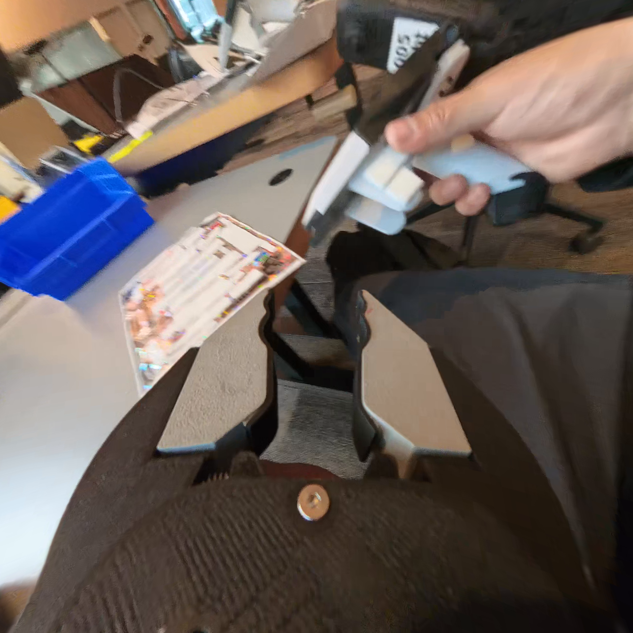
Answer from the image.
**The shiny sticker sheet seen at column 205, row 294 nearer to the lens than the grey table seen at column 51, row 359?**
Yes

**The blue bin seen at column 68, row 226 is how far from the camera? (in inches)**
Its depth is about 22.4 inches.

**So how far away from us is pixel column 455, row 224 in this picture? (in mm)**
It's 1074 millimetres away.

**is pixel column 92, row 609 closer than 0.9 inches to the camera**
No

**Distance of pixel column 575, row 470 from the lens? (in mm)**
Roughly 149 millimetres.

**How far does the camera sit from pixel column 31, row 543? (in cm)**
The depth is 15.8 centimetres.

